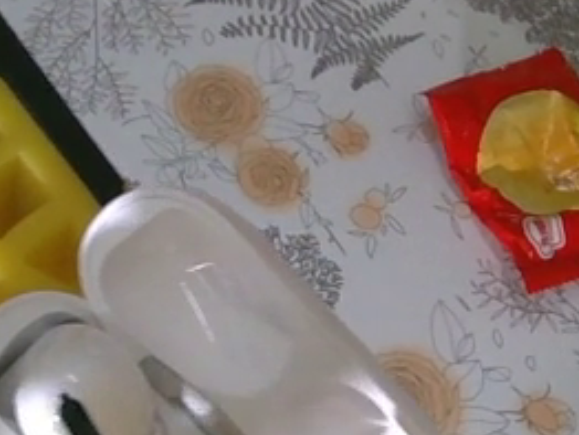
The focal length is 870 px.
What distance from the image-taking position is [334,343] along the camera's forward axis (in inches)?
3.96

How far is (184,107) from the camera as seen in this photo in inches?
14.59

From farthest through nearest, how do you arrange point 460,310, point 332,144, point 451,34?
point 451,34 → point 332,144 → point 460,310

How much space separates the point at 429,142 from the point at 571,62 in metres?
0.089

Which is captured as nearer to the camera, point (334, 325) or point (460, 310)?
point (334, 325)

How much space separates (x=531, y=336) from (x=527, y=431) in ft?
0.127

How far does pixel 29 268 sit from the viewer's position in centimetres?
11.5

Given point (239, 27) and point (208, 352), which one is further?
point (239, 27)

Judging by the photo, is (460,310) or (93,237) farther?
(460,310)

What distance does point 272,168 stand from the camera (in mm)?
363

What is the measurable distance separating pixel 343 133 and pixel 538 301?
0.351ft

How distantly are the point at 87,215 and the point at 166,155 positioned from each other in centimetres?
23.8

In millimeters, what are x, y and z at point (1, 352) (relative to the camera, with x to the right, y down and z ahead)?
(-35, 16, 102)

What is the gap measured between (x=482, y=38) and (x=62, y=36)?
194 millimetres

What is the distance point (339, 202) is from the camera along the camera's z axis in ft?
1.181

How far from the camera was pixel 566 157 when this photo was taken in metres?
0.365

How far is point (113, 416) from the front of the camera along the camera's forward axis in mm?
97

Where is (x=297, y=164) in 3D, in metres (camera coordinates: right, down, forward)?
(0.003, -0.022, 0.365)

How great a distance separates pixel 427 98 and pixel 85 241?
0.277 metres

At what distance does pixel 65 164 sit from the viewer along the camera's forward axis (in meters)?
0.121

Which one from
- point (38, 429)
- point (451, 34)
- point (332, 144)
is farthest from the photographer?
point (451, 34)

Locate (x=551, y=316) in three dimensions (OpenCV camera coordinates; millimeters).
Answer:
(105, 40, 350)

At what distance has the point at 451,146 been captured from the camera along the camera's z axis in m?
0.362
